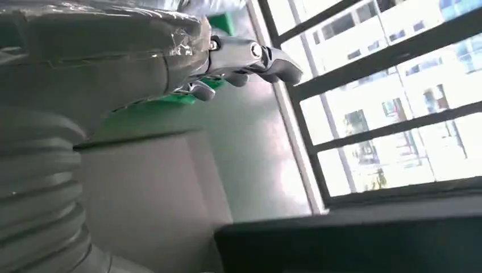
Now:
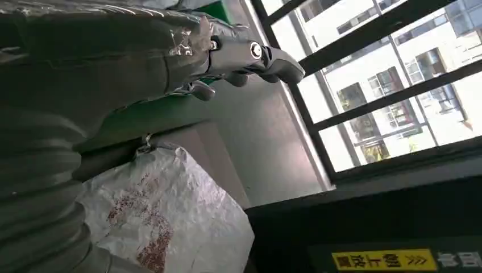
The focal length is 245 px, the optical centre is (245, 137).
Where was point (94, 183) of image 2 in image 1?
hidden
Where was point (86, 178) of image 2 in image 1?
hidden
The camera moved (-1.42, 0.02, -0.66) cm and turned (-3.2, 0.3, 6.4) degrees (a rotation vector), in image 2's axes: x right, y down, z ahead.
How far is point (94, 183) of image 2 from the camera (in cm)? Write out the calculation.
In image 1: hidden, so can't triangulate
Depth by eye ≈ 21.1 cm
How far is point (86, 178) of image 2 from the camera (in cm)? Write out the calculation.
In image 1: hidden, so can't triangulate
Depth by eye ≈ 21.1 cm
